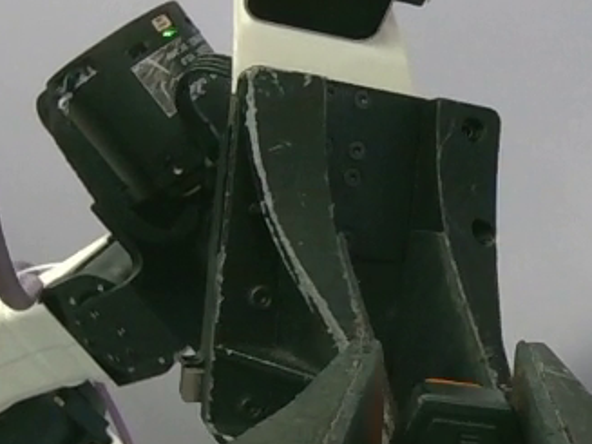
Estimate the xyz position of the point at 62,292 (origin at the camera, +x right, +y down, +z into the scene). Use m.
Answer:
(-0.099, 0.032, 0.371)

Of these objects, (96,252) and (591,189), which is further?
(591,189)

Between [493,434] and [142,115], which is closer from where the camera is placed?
[493,434]

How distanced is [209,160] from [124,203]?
0.141 ft

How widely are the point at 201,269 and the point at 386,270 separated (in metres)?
0.125

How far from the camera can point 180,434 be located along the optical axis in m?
0.842

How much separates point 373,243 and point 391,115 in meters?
0.038

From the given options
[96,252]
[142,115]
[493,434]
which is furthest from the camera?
[96,252]

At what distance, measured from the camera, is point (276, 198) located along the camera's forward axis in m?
0.201

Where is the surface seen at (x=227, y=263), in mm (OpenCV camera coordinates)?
(-17, 11, 215)

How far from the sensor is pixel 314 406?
106 millimetres

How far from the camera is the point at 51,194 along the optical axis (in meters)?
0.758

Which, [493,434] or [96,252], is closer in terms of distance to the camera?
[493,434]

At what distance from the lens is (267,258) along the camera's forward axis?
0.216 m

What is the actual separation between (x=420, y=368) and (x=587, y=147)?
2.170ft

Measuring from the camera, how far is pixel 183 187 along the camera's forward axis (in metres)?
0.307

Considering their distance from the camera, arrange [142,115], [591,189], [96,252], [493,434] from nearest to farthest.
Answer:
1. [493,434]
2. [142,115]
3. [96,252]
4. [591,189]

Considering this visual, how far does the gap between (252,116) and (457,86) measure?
58.6 centimetres

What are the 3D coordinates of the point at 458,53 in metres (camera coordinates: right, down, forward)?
(0.158, -0.163, 0.754)

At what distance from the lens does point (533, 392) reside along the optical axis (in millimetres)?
109

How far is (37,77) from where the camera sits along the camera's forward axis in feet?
2.395

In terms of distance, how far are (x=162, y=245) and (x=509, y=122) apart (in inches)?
20.84

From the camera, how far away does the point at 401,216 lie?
23.0 cm
